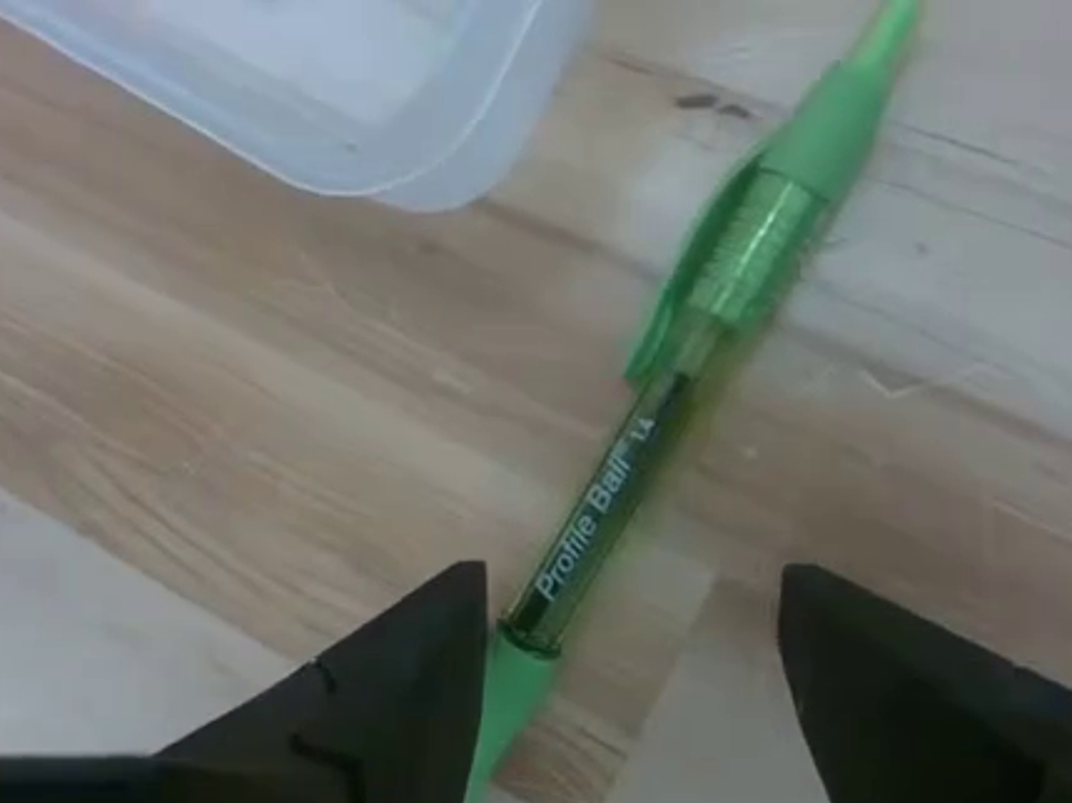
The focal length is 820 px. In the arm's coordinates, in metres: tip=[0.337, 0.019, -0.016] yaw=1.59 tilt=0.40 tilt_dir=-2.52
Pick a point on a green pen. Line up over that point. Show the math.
Green pen: at (779, 198)
Where the gripper would land: (644, 592)
Offset right in the image ≈ 0.016 m
Offset up in the image ≈ 0.051 m
Image right, in the arm's axes = (cos(yaw), sin(yaw)) = (cos(1.59), sin(1.59)) = (-0.019, 1.000)
Image up, in the arm's axes = (-sin(yaw), cos(yaw)) = (-1.000, -0.019)
Move = offset right · image right + offset up · image up = 0.016 · (-0.019, 1.000) + 0.051 · (-1.000, -0.019) = (-0.051, 0.015) m
New position = tip + move = (0.337, 0.019) + (-0.051, 0.015) = (0.286, 0.034) m
Length of the move = √((-0.051)² + 0.015²) = 0.053 m
Lined up before moving (within 0.02 m)? 0.053 ≥ 0.02, so no
